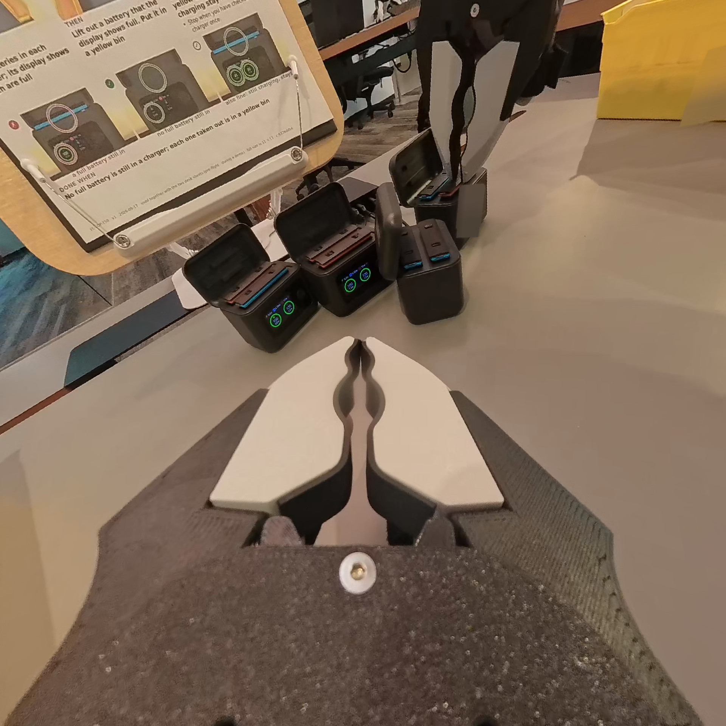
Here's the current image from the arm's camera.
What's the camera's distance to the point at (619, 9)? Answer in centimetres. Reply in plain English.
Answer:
Estimated at 34.6 cm.
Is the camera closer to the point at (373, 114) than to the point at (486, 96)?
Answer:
No
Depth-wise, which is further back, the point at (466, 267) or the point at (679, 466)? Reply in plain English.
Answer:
The point at (466, 267).
